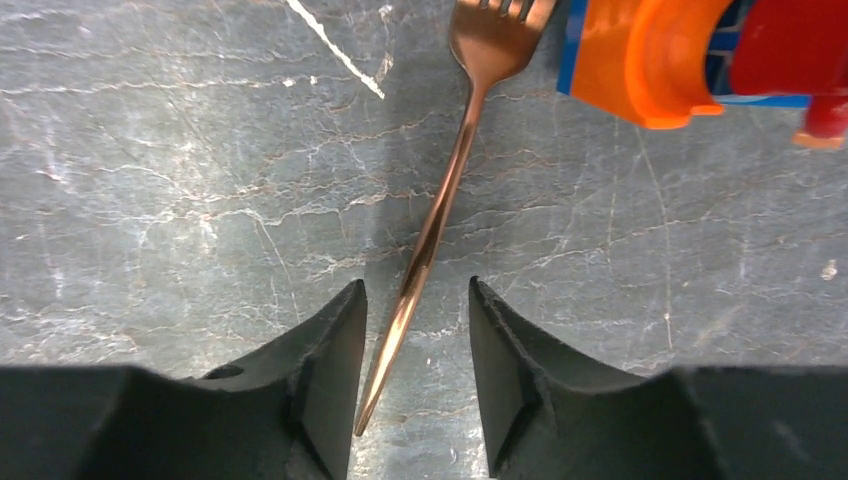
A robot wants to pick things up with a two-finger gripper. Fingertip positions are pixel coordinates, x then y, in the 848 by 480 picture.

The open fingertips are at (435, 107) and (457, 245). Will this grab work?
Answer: No

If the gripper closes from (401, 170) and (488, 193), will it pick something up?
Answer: Yes

